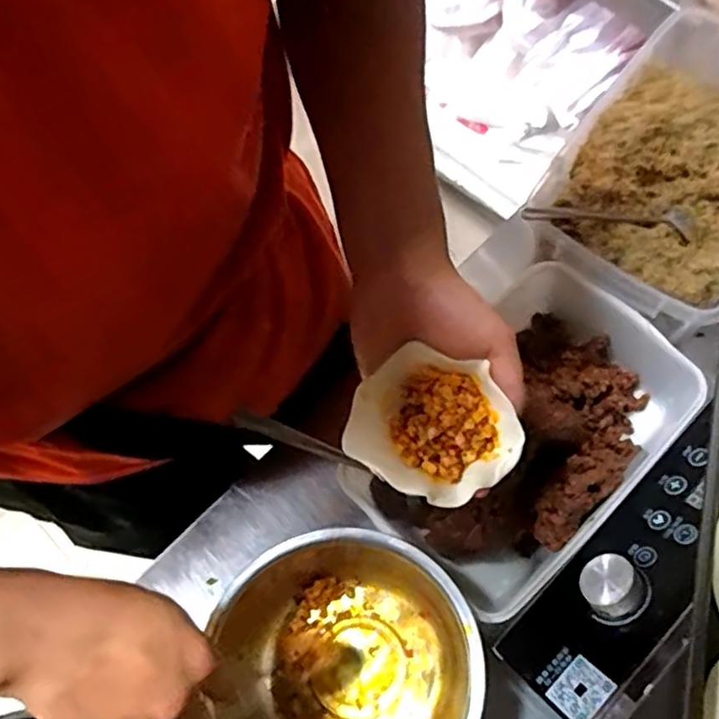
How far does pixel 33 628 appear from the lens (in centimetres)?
35.8

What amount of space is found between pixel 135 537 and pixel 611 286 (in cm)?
48.5

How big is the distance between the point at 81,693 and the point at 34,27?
31.1 centimetres

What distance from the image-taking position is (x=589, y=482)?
52.3 cm

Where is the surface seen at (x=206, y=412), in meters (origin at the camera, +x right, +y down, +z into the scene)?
(-0.106, 0.040, 0.498)

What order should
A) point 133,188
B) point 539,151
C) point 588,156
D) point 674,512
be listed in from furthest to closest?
point 539,151
point 588,156
point 674,512
point 133,188

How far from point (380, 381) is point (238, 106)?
0.17 meters

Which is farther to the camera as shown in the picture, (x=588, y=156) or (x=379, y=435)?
(x=588, y=156)

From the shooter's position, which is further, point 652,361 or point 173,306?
point 652,361

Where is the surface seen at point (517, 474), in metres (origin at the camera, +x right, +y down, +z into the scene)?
(0.124, 0.090, 0.506)

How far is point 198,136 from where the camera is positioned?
347mm

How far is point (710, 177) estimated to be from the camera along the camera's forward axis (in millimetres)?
617

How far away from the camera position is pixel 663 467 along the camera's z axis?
495mm

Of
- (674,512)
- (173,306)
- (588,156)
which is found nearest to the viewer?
(173,306)

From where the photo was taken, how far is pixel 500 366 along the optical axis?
39.2cm

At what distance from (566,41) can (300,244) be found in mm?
649

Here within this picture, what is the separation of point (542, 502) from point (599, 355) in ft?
0.53

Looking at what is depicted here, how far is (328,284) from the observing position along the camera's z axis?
1.902 feet

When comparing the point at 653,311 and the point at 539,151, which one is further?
the point at 539,151

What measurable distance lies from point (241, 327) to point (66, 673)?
0.24 meters

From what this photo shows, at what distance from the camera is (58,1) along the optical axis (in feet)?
0.84

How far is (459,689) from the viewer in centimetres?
53.2

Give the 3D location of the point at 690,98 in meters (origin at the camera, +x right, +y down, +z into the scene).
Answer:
(0.315, -0.245, 0.622)
